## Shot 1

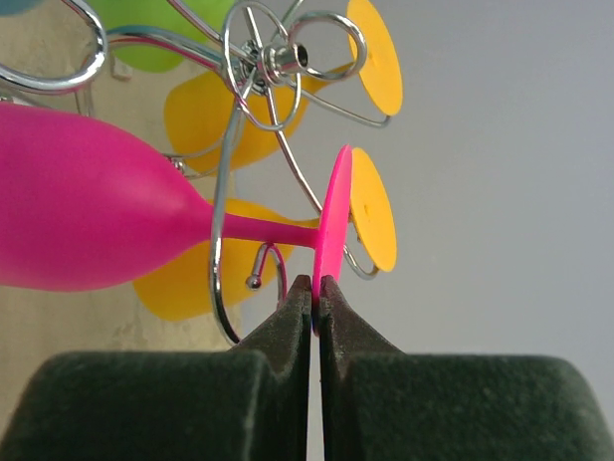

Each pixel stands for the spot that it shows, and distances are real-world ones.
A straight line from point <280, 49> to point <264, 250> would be 8.8 cm long.
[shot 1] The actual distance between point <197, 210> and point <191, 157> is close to 10.3 cm.
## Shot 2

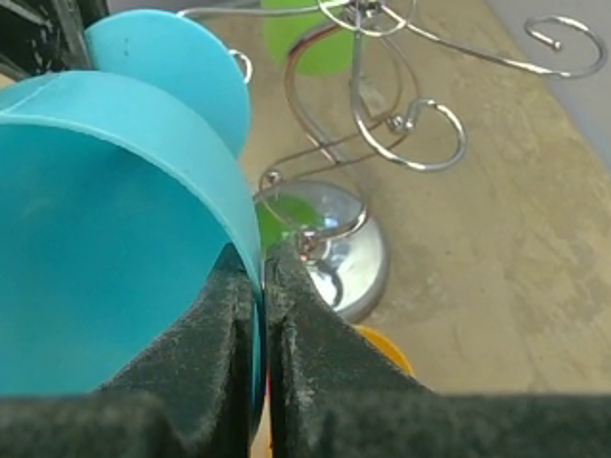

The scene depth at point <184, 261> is 17.9 cm.
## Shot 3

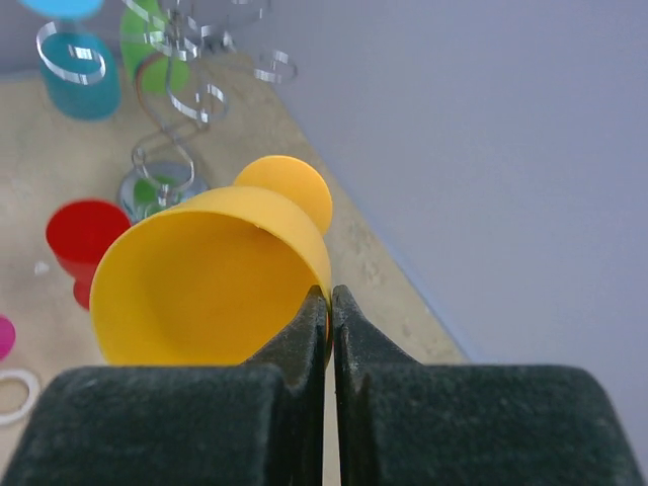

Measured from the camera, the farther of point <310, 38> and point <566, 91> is point <310, 38>.
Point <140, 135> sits 69.9 cm from the camera.
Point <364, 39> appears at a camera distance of 65.1 cm.
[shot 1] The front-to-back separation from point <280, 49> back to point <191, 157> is 8.6 cm.
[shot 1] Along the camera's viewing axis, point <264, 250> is 15.5 cm out.
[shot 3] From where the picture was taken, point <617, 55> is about 42.9 cm away.
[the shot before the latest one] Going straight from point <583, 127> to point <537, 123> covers 4.8 cm.
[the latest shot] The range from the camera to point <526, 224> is 57.7 cm.
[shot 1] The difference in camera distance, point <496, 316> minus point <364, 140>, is -7.5 cm.
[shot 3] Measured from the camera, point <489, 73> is 53.1 cm away.
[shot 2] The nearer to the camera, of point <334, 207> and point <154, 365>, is point <154, 365>.
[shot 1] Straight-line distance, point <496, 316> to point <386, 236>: 28.9 cm.
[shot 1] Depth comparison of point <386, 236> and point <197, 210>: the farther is point <386, 236>.
